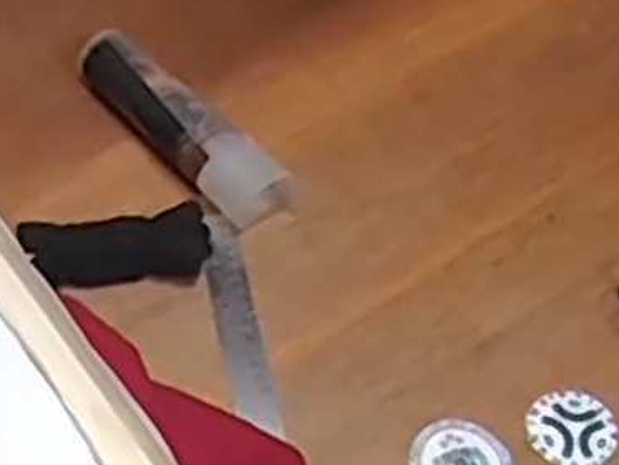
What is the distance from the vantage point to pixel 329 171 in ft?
2.889

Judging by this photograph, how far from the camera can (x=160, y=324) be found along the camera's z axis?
808 millimetres

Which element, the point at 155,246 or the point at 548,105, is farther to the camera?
the point at 548,105

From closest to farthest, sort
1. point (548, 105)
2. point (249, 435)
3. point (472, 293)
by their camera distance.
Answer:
point (249, 435) < point (472, 293) < point (548, 105)

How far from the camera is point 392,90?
0.943 m

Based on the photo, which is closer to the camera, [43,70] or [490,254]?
[490,254]

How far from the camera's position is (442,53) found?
0.975 meters

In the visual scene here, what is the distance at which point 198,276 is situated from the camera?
0.834 meters

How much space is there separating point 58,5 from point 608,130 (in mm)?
430

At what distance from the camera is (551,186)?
2.929 ft

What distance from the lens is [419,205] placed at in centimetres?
87.3

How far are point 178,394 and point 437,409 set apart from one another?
0.538 feet

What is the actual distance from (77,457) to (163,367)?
216 millimetres

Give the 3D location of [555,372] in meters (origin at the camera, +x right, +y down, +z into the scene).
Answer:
(0.158, 0.091, 0.823)

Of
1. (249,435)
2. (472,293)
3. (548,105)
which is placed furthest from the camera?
(548,105)

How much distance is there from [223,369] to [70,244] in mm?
132

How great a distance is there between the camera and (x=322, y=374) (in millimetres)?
796

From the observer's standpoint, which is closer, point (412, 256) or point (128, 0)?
point (412, 256)

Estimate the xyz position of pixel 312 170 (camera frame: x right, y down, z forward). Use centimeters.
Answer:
(0.2, -4.4, 87.9)

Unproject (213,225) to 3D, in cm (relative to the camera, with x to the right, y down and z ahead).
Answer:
(-6.6, -0.5, 85.0)

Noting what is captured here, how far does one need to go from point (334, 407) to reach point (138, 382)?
0.124 m

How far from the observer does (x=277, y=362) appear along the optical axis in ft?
2.631

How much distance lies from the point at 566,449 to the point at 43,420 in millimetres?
356
